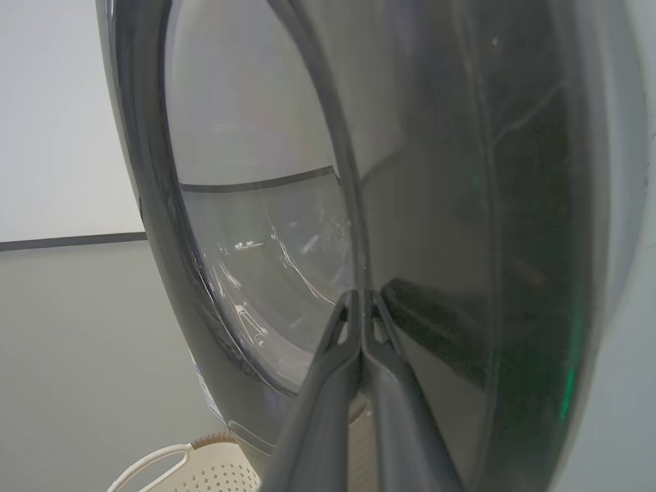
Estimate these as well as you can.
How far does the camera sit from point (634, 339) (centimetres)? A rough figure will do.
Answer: ~13 centimetres
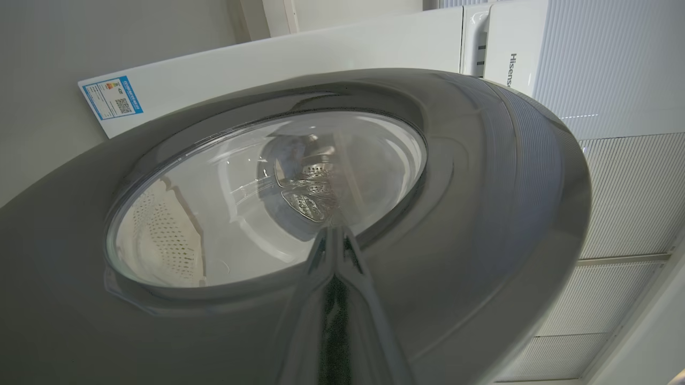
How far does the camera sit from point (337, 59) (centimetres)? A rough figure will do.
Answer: ~40 centimetres
